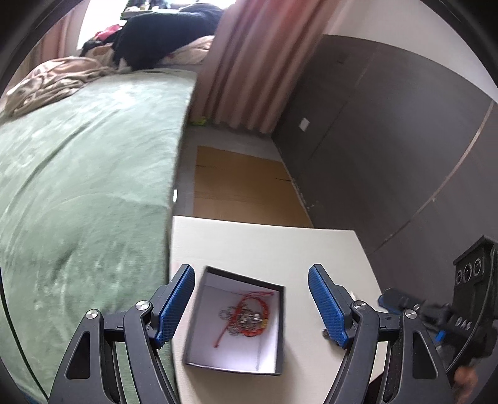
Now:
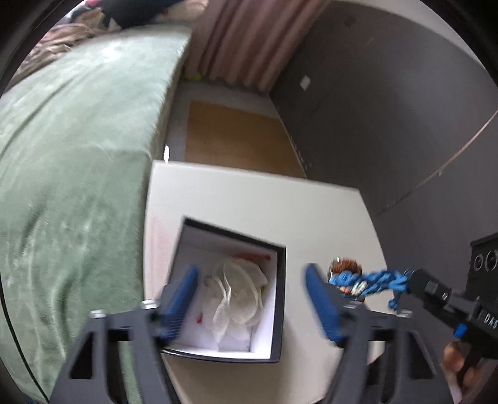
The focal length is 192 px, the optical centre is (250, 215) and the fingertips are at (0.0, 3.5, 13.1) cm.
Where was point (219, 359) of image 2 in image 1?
[227, 370]
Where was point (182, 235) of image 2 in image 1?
[204, 280]
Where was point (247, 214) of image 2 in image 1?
[256, 261]
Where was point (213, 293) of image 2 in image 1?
[227, 324]
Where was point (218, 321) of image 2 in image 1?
[231, 345]
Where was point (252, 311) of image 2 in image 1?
[259, 337]
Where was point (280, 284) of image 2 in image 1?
[282, 315]
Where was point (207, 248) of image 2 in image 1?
[223, 288]
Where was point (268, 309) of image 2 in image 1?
[272, 335]
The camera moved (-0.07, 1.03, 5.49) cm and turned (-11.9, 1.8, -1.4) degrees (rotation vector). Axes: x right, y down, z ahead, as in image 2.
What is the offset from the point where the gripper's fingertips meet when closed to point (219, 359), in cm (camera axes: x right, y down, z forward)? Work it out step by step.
In image 1: (227, 370)
Lens distortion: too large to triangulate
Depth by eye ~ 11.4 cm
Right of the camera ~ -2.3 cm
Down from the camera ~ 10.9 cm
Offset = (right, down, depth) - fingertips = (-2.3, 10.9, 11.4) - (0.0, 3.5, 13.1) = (-2.3, 7.4, -1.7) cm
Between the fingers? no
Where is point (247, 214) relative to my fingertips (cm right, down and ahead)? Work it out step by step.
In image 1: (256, 261)
Lens distortion: small
Corrected for the turn = (256, 261) rotated by (11.9, -1.8, 1.4) degrees = (249, 220)
Parallax in y = 220 - 214 = 6 px, too small to triangulate
Depth by eye ~ 25.9 cm
Right of the camera = (x - centre x) * depth / focal length = (247 - 250) * 25.9 / 192 = -0.4 cm
Down from the camera = (y - centre y) * depth / focal length = (214 - 215) * 25.9 / 192 = -0.1 cm
Offset = (right, down, depth) - fingertips = (-0.4, -0.1, 25.9) - (0.0, 3.5, 13.1) = (-0.4, -3.6, 12.8) cm
Between the fingers? no
